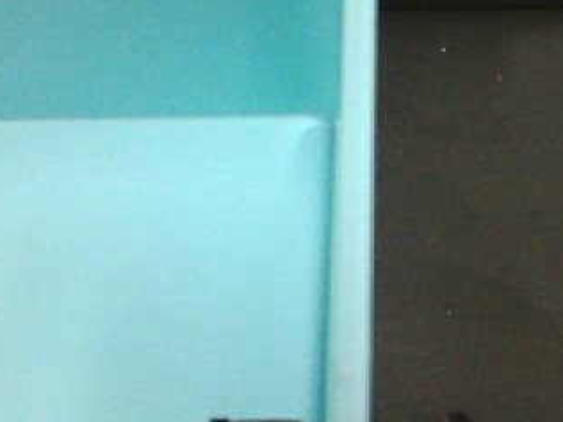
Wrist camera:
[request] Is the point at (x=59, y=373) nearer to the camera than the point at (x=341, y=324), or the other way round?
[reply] the point at (x=341, y=324)
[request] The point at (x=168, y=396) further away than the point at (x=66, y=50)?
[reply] nope
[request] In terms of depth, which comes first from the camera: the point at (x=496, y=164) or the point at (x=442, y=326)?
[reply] the point at (x=442, y=326)
